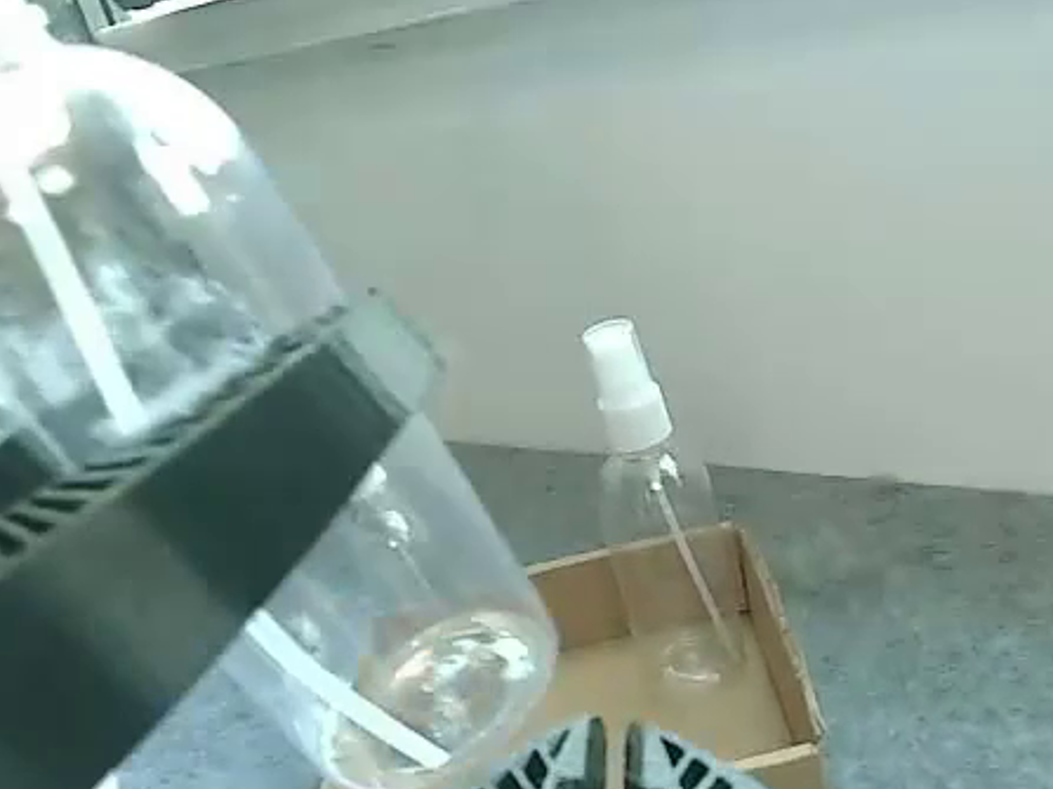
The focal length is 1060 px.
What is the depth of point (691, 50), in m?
0.474
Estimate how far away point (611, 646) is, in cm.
44.1
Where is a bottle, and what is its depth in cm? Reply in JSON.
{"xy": [672, 554], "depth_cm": 38.2}
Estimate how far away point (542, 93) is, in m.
0.528
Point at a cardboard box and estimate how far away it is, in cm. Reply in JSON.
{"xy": [757, 719], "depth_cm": 38.2}
